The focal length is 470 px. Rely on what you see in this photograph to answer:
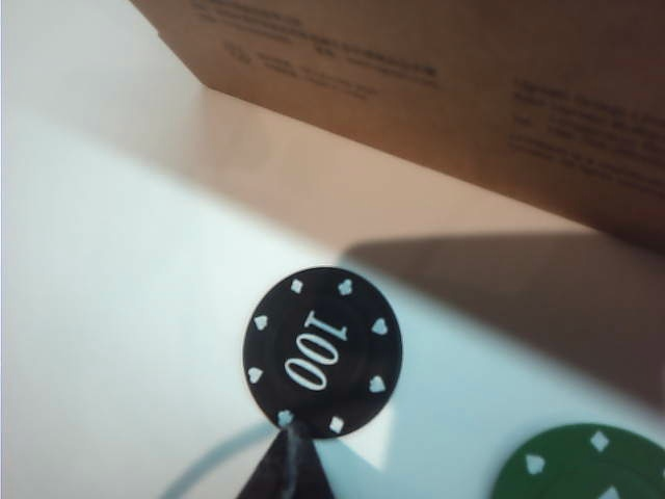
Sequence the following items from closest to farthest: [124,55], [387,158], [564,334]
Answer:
[564,334]
[387,158]
[124,55]

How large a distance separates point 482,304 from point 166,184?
0.090 metres

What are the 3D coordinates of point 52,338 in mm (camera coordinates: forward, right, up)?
(132, -80, -25)

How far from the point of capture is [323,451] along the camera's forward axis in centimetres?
10.2

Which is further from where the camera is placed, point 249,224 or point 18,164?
point 18,164

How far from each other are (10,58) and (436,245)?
0.547 feet

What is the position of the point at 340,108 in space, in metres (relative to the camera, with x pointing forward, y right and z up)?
(0.101, 0.000, 0.030)

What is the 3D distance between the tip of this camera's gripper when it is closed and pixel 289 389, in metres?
0.012

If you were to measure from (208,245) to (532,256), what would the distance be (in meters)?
0.078

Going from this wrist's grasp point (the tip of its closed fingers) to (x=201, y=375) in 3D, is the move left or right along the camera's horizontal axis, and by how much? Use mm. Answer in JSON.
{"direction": "left", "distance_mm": 24}

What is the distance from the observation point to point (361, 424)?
0.327 feet

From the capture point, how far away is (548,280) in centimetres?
9.6

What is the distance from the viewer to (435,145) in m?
0.094

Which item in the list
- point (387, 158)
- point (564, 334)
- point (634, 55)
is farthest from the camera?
point (387, 158)

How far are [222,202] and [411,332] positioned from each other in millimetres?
60

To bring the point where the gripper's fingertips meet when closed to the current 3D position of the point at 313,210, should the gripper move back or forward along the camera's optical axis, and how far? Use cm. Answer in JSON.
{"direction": "forward", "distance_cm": 2.0}

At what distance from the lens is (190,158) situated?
0.433 feet

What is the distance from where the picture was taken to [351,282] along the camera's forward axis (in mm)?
108

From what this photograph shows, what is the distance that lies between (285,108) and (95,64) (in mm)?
77

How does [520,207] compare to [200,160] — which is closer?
[520,207]

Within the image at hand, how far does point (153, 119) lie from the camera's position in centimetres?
14.0

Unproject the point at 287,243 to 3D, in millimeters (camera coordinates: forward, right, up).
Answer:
(116, -13, 1)

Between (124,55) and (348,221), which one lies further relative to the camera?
(124,55)

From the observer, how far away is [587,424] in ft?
0.282

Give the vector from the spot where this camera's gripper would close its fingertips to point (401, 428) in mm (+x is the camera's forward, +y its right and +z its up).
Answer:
(2, 22, 0)

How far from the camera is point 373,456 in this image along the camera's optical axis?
0.322 ft

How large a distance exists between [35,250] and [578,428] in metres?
0.149
